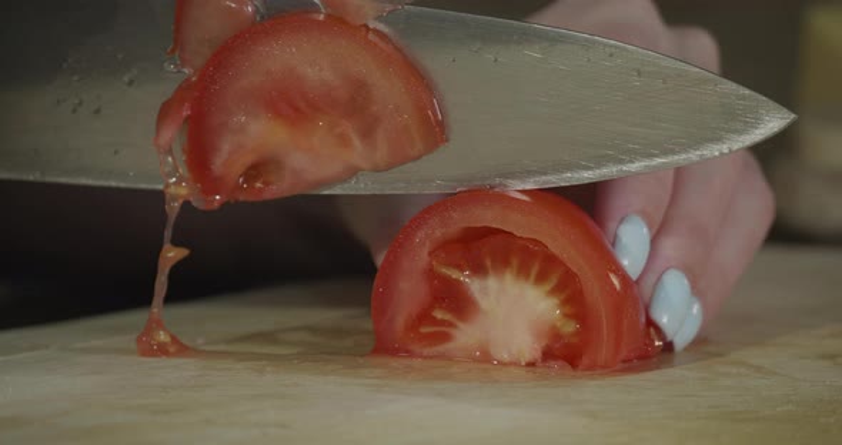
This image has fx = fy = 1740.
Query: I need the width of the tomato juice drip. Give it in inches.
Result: 0.2 inches
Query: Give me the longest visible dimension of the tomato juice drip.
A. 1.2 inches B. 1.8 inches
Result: B
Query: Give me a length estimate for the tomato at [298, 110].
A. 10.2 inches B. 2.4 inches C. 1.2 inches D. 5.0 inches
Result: B
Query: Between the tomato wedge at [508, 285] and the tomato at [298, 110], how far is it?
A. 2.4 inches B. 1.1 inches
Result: A
